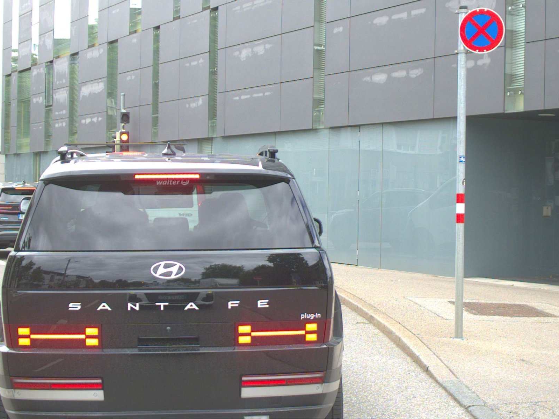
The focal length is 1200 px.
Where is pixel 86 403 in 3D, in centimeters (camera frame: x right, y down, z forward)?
(-93, 93, 576)

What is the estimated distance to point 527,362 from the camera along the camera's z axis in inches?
396

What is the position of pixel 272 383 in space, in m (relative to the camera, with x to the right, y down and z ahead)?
(-0.04, 0.84, 5.83)

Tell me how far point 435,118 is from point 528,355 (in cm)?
1124

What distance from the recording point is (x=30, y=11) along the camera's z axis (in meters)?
46.8

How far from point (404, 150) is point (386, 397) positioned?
14.0 meters

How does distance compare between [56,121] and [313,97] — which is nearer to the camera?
[313,97]

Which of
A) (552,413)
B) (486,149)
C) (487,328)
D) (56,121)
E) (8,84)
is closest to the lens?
(552,413)

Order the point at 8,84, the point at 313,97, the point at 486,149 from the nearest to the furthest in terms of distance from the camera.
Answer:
1. the point at 486,149
2. the point at 313,97
3. the point at 8,84

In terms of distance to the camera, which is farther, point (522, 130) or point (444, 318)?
point (522, 130)

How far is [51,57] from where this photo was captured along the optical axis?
4392cm

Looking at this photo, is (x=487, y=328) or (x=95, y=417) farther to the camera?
(x=487, y=328)

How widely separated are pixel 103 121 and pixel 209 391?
109 ft

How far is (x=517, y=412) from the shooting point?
26.3 ft

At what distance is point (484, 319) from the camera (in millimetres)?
13127

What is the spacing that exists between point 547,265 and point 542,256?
0.19 m

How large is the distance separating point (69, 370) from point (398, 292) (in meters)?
11.0

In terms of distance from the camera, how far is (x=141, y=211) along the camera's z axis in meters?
7.94

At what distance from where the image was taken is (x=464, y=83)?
2050 centimetres

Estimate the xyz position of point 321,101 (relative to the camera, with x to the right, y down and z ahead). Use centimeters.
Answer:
(89, -226, 2518)

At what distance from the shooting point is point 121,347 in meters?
5.73

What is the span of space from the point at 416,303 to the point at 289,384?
9.00m

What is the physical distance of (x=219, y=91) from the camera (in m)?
30.1
